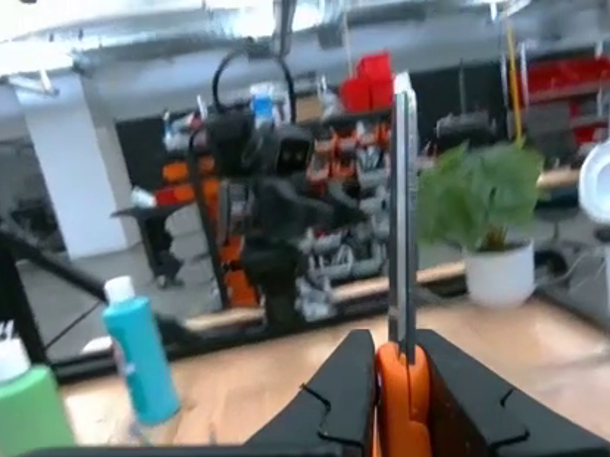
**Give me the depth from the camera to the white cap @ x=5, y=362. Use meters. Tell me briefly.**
Looks like 0.345 metres.

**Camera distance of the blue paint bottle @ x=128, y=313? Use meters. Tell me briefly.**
The camera is 0.498 metres from the blue paint bottle @ x=128, y=313.

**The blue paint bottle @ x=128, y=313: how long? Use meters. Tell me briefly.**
I make the blue paint bottle @ x=128, y=313 about 0.169 metres.

